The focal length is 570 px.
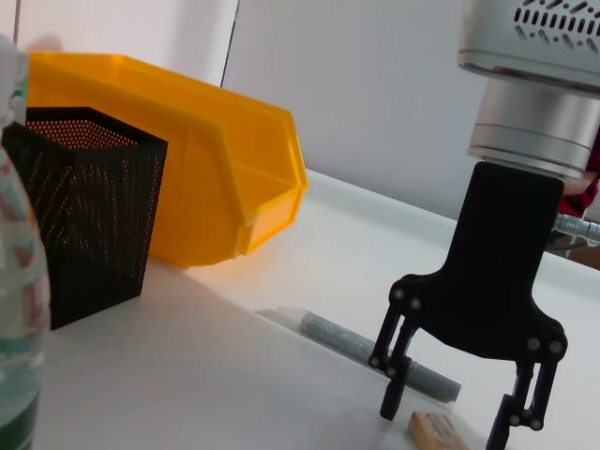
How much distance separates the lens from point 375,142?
81.2 centimetres

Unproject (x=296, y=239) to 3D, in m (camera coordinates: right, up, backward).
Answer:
(0.003, -0.012, -0.561)

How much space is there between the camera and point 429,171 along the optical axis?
2.626 feet

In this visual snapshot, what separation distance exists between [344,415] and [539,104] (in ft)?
0.633

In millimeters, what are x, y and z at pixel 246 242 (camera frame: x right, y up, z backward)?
(-35, -11, -413)

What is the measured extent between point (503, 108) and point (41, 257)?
0.205 m

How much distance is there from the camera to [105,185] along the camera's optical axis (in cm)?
31.7

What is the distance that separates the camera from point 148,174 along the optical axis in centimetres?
34.4

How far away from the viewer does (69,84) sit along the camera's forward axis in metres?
0.413

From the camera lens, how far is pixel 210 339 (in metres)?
0.360

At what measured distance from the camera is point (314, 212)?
2.160ft

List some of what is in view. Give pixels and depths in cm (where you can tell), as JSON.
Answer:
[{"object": "black mesh pen holder", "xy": [85, 216]}, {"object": "yellow trash can", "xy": [211, 179], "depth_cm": 39.8}, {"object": "grey glue", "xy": [349, 340], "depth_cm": 38.7}, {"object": "tan eraser", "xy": [433, 434], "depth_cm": 30.7}]

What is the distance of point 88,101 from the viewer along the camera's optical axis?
0.414 m

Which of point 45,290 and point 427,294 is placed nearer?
point 45,290

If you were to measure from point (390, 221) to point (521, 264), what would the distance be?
427 mm

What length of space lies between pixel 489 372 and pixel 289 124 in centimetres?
26.0

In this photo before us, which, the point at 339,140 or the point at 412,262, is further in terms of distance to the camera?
the point at 339,140

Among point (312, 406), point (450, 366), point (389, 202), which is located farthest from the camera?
point (389, 202)
